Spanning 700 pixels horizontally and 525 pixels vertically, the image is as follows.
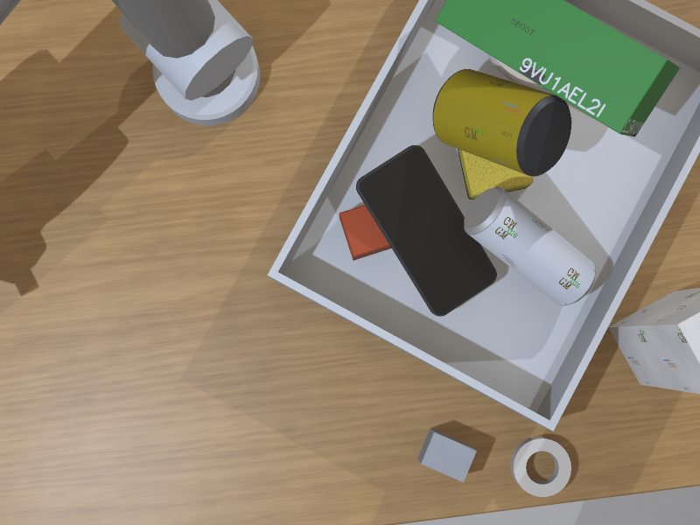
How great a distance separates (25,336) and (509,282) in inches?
19.15

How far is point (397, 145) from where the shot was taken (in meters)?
1.01

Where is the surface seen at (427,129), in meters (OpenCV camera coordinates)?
(0.078, -0.135, 1.013)

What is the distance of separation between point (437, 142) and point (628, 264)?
0.22m

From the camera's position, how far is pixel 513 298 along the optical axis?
100.0 centimetres

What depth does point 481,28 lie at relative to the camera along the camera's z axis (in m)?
0.90

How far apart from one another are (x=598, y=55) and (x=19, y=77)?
0.57 meters

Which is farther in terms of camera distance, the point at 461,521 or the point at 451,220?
the point at 461,521

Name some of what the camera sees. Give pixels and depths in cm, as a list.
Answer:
- block (446,455): 94.7 cm
- phone (426,230): 95.5 cm

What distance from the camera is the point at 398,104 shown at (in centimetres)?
101.5

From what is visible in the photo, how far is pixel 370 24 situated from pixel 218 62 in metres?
0.23

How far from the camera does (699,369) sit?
795 millimetres

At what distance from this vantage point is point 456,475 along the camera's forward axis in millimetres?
945

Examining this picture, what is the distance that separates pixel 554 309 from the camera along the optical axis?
1.00m

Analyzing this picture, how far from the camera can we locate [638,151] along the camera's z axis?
1.01 metres

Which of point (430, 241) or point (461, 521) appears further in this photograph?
point (461, 521)

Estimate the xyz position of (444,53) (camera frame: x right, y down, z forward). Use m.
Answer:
(0.097, -0.212, 1.019)
